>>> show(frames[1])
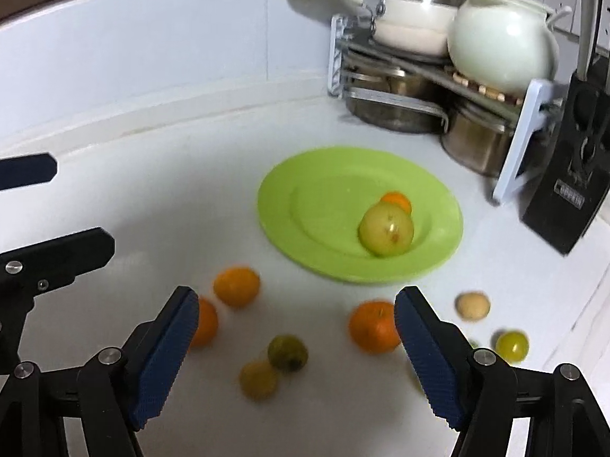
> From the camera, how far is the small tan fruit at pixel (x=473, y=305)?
229mm
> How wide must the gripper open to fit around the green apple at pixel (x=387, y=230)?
50mm
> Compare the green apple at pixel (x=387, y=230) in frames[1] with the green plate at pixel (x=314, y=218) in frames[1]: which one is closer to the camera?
The green apple
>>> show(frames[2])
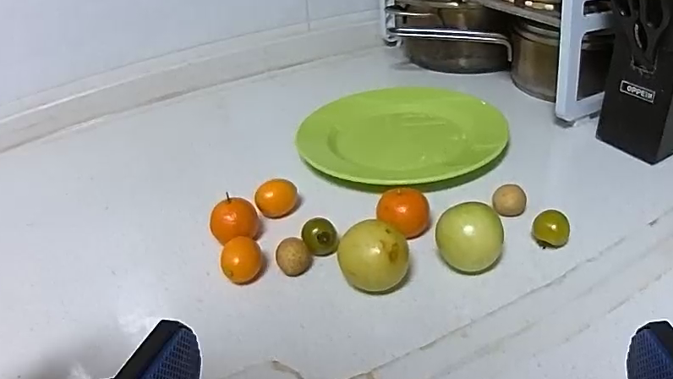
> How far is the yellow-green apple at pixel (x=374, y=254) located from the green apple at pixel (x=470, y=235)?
66mm
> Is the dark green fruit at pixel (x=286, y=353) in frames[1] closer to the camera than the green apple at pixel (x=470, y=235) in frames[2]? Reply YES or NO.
YES
